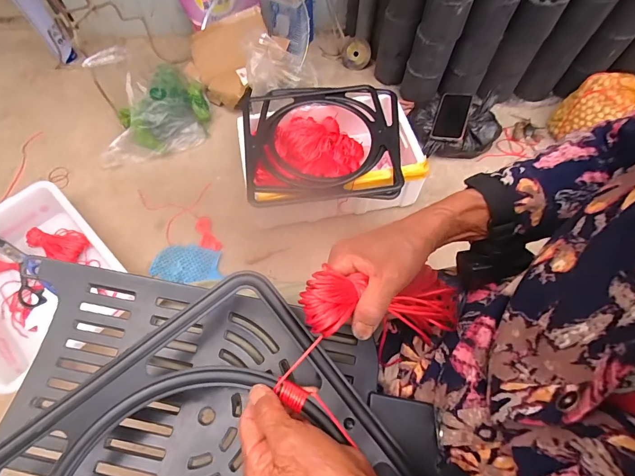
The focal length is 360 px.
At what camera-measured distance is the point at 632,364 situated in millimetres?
169

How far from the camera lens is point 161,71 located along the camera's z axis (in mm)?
990

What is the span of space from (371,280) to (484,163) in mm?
822

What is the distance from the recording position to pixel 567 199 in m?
0.340

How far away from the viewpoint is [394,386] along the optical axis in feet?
1.198

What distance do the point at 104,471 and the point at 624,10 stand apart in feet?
4.146

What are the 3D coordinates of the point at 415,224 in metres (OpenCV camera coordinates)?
(0.086, -0.012, 0.321)

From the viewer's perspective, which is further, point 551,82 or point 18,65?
point 18,65

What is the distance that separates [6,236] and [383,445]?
96.9 cm

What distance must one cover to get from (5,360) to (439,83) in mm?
1219

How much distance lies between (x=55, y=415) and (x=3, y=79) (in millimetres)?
1384

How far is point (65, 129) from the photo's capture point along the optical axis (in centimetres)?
105.7

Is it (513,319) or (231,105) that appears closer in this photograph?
(513,319)

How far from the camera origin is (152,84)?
0.975m

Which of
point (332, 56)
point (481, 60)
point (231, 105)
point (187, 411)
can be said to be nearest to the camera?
point (187, 411)

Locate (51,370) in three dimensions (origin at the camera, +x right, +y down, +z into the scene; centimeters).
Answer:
(-26.0, 12.9, 33.3)

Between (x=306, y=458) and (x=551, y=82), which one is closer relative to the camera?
(x=306, y=458)

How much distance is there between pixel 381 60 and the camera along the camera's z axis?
107.4 centimetres

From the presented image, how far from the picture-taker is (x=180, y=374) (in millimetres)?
296

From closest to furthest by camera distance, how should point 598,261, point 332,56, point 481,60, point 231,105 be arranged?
point 598,261, point 481,60, point 231,105, point 332,56

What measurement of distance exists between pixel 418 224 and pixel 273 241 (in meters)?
0.547

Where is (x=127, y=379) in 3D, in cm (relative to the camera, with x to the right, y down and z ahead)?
(-15.9, 11.8, 28.8)

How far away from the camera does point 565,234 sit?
0.899ft
